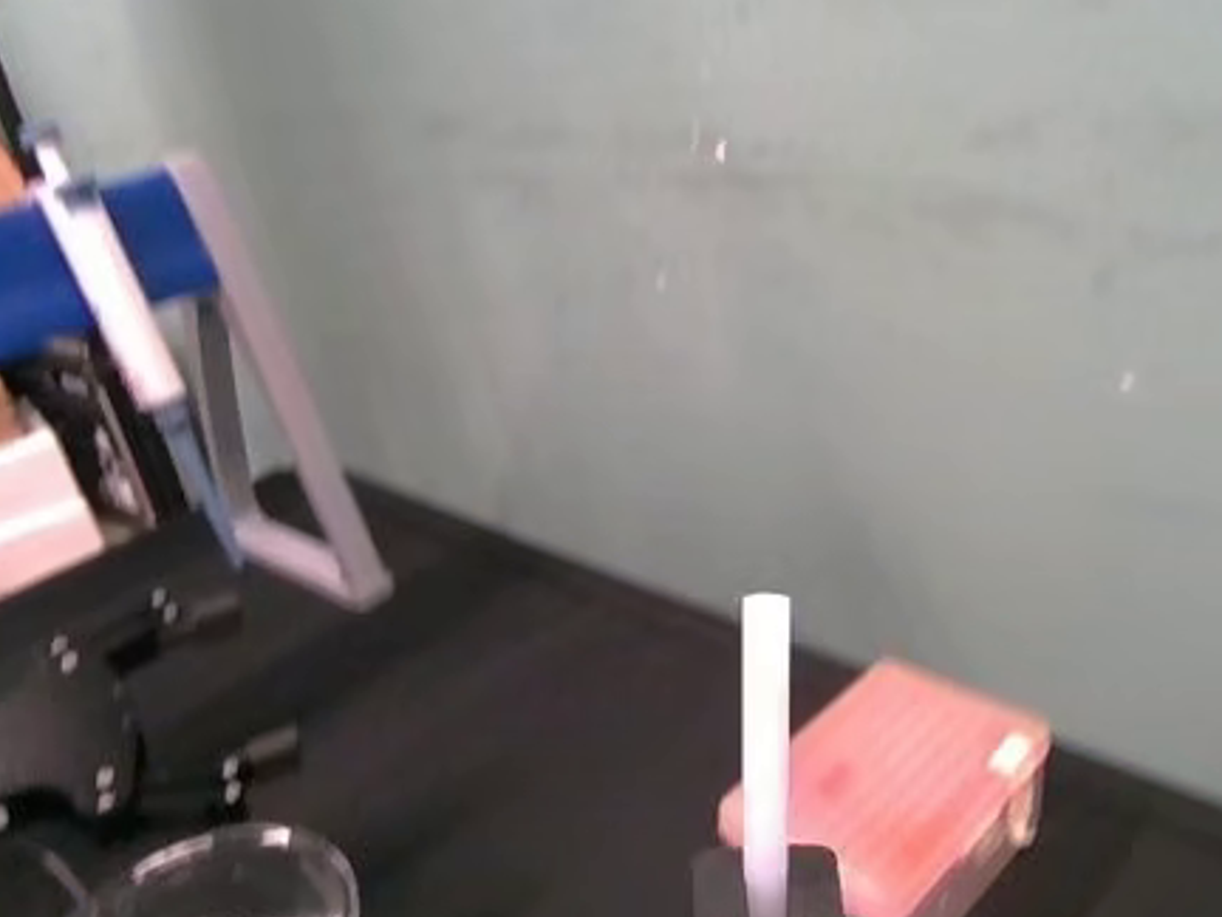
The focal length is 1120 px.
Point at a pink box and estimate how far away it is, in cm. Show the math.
Position in the image: (917, 771)
Opposite edges: (814, 720), (993, 876)
Apparent size = √((993 − 814)² + (876 − 720)²) = 237 px
Physical size ≈ 9.3 cm
Distance from the camera = focal length × physical size ÷ apparent size = 1120 × 9.3 ÷ 237 = 43.9 cm
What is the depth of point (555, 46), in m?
0.913
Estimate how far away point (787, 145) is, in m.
0.810
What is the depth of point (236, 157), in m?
1.320
